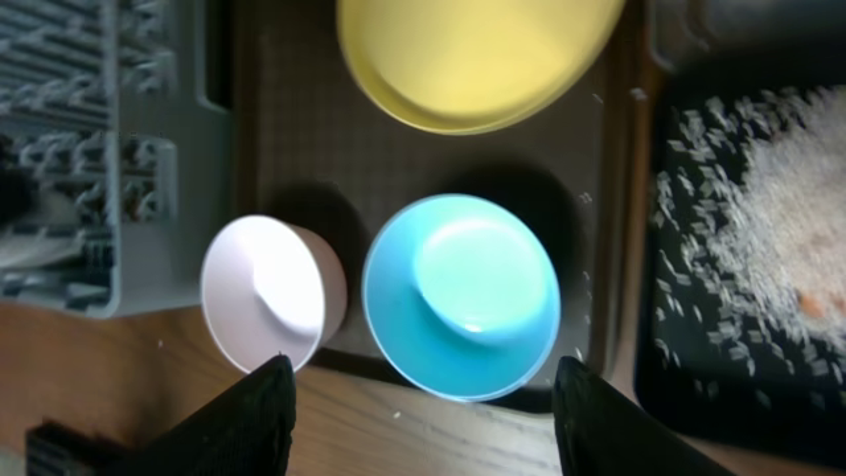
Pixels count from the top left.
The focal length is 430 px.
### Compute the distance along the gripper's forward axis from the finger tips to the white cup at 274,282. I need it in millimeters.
238mm

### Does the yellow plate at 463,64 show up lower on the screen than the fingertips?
nope

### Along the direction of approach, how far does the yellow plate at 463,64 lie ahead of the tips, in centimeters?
23.4cm

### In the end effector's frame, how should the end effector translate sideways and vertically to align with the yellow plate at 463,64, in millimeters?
28mm right, then 57mm up

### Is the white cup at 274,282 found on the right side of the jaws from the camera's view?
nope

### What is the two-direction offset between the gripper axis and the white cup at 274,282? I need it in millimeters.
123mm left, then 113mm down

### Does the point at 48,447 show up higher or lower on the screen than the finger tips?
lower

